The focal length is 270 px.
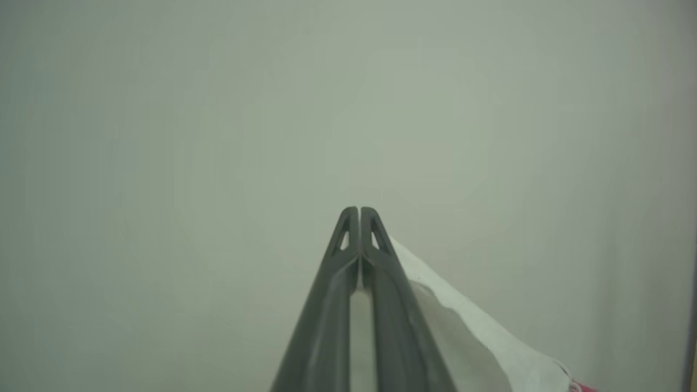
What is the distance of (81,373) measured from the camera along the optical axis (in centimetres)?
24.2

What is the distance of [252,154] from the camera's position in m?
0.385
